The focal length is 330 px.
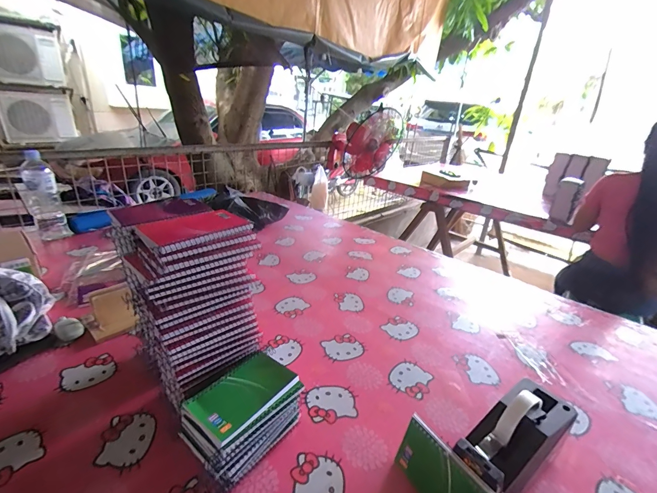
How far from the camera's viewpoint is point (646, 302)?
1.363 m

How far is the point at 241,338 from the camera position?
50.7 centimetres

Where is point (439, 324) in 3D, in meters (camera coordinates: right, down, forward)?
(0.259, 0.183, 0.775)

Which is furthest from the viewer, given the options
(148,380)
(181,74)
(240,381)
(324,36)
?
(181,74)

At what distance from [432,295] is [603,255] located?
1.076 m

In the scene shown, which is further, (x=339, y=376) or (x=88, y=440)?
(x=339, y=376)

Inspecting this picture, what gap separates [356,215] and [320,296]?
172.4 centimetres

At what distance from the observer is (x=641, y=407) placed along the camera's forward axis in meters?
0.591

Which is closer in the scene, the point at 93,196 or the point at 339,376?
the point at 339,376

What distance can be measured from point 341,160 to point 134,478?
1.878 meters

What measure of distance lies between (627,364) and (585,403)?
8.09 inches

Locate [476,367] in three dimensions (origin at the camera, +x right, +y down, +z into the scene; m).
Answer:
(0.293, 0.239, 0.655)

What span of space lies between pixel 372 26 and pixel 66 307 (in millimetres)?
2524

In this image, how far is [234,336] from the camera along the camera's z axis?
1.630ft

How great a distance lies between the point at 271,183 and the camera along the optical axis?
1.776 m

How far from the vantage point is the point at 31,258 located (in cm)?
78.5

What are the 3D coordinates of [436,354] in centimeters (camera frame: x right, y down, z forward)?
(22.2, 22.3, 68.0)

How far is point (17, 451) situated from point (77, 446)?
7.5cm

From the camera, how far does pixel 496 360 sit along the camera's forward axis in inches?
26.65

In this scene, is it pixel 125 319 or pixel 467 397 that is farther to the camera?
pixel 125 319

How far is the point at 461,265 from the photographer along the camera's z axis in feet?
3.585

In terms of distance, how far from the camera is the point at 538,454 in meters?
0.412

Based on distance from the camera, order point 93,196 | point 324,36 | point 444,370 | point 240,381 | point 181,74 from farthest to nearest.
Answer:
point 181,74 → point 324,36 → point 93,196 → point 444,370 → point 240,381
